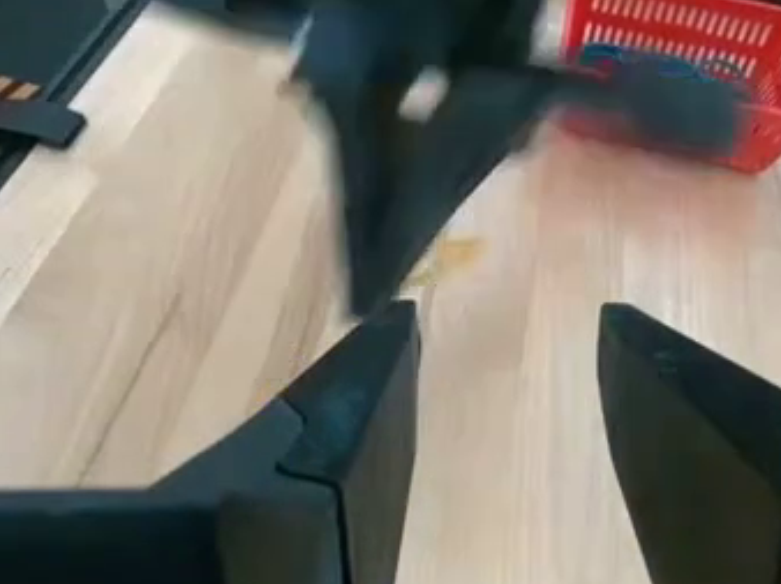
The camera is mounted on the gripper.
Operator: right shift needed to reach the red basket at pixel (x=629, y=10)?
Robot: Yes
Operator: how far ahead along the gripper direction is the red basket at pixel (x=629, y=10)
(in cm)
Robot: About 41 cm
